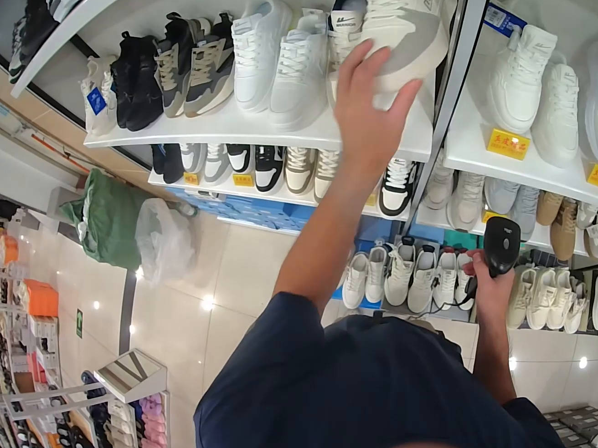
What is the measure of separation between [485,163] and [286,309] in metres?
0.402

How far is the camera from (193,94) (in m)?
0.525

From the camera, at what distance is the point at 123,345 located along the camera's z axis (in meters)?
1.990

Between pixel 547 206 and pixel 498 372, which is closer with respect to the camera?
pixel 498 372

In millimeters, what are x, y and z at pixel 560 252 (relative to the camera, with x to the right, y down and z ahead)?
(826, 87, 600)

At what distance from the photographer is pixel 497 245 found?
0.344 m

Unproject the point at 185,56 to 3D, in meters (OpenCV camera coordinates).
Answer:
(-0.277, -0.379, 0.522)

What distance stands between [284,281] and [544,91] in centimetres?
57.3

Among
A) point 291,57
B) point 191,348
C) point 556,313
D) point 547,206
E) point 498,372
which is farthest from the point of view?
point 191,348

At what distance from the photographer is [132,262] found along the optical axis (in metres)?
1.601

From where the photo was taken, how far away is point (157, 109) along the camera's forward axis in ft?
1.950

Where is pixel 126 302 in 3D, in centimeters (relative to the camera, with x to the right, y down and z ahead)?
(-151.1, 63.0, 200.1)

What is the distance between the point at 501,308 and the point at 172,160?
1.124m

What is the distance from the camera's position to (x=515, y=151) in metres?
0.364

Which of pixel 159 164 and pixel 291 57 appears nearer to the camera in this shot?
pixel 291 57

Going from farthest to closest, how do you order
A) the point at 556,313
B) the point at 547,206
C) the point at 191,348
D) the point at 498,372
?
the point at 191,348 > the point at 556,313 > the point at 547,206 > the point at 498,372

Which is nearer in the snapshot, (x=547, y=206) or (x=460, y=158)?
(x=460, y=158)

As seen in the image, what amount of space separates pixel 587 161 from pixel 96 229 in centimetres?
197.0

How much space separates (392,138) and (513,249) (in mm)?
267

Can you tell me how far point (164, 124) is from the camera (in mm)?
627

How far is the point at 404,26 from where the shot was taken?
235 mm

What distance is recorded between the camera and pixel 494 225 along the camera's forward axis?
1.182 ft

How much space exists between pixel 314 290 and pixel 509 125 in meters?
0.412
